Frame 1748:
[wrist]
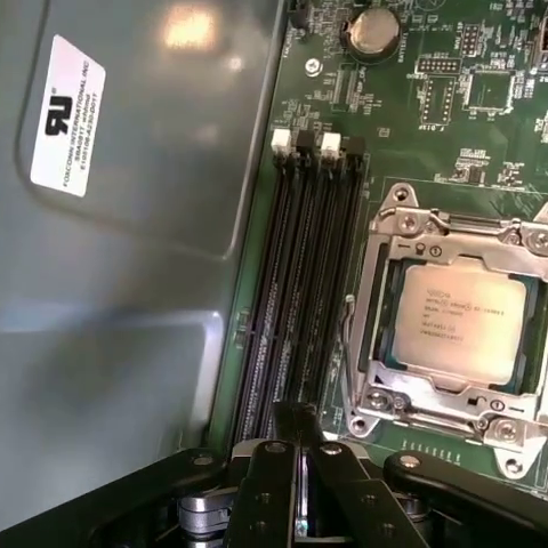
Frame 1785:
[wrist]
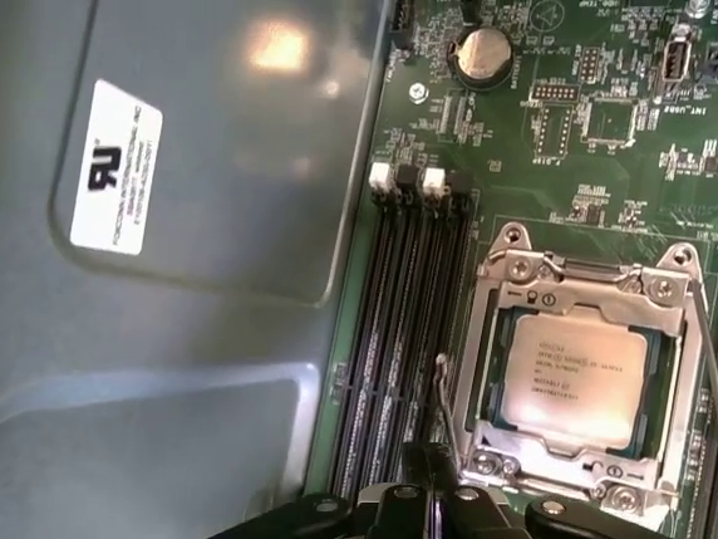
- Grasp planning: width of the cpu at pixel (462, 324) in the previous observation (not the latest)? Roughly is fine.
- 4 centimeters
